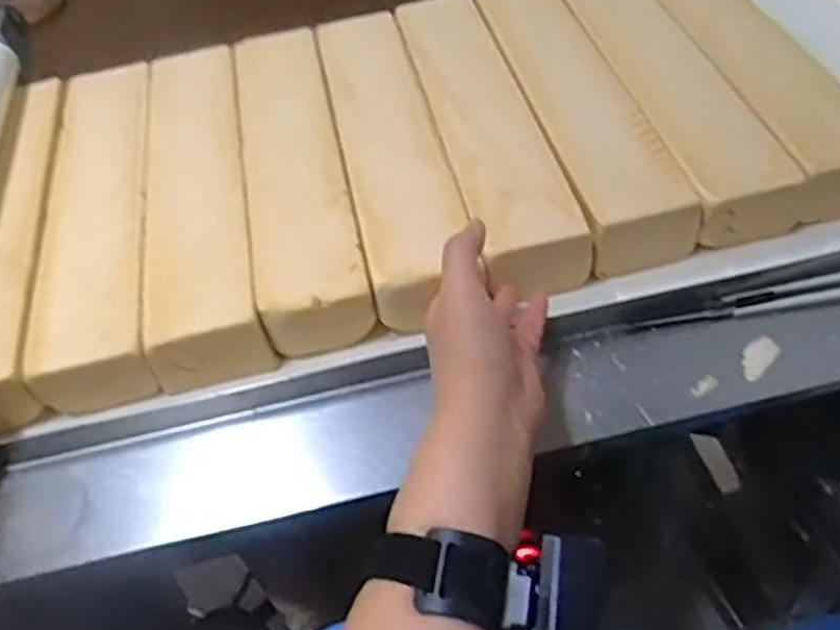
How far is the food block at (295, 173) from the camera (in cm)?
64.7
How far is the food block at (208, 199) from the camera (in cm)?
64.0
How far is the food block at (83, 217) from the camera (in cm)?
63.4
